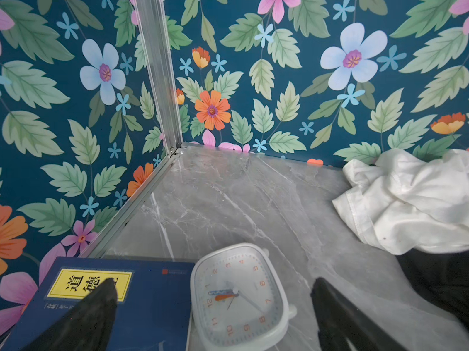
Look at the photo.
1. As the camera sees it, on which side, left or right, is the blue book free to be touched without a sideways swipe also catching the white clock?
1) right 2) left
2)
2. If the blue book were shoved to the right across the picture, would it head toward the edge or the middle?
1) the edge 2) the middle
2)
